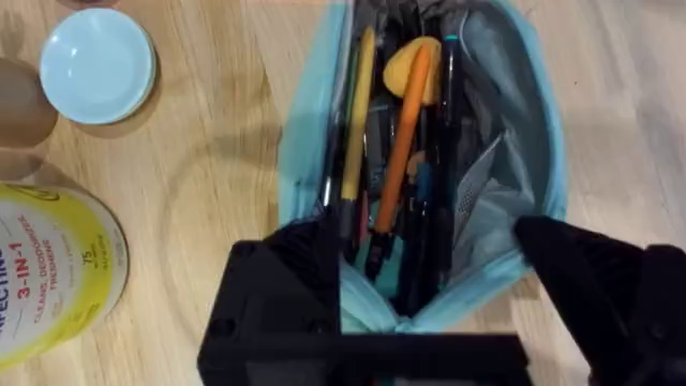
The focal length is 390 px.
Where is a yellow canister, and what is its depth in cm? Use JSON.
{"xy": [44, 267], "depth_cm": 20.2}
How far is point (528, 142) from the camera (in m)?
0.18
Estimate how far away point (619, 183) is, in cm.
25.6
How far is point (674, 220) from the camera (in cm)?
25.3
